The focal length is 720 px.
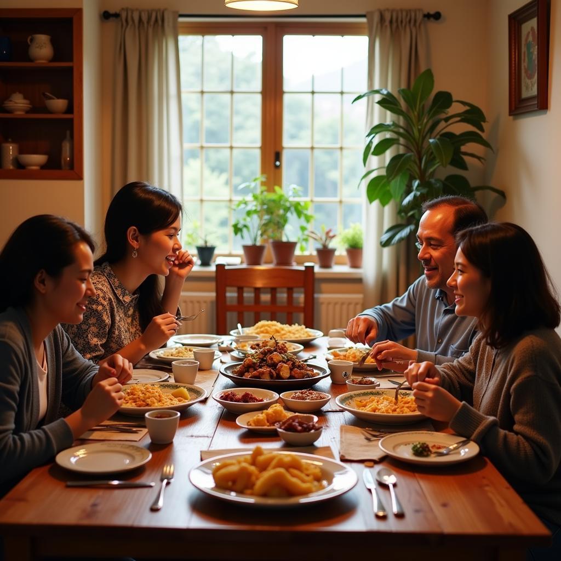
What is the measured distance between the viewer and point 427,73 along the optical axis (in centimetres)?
407

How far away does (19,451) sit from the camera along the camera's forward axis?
1408 mm

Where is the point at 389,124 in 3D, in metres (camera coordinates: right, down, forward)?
(0.63, -0.90, 4.13)

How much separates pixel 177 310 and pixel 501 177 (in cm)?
228

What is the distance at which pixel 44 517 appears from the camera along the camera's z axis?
3.95 ft

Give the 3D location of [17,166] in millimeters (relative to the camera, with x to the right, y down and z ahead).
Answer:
(-1585, -689, 4324)

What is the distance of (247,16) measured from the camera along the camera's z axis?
14.6ft

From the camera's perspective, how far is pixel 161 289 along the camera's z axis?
2760 millimetres

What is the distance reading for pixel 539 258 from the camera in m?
1.66

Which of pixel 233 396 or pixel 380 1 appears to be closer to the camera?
pixel 233 396

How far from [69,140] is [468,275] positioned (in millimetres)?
3181

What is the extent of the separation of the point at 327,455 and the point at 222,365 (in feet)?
3.16

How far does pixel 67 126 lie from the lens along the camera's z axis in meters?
4.41

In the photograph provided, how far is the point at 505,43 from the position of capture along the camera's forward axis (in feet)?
13.3

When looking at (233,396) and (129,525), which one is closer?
(129,525)

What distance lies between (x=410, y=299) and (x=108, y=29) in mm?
2833

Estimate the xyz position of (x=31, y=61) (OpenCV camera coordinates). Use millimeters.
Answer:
(-1488, -1311, 4281)

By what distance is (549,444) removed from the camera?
1.50 meters

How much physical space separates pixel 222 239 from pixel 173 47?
1.26 metres

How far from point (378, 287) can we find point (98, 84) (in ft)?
7.07

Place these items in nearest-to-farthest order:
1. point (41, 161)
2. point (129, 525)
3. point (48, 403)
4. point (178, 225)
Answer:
point (129, 525) < point (48, 403) < point (178, 225) < point (41, 161)

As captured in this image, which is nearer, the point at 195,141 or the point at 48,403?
the point at 48,403

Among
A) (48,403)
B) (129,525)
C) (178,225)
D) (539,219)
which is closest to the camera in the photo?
(129,525)
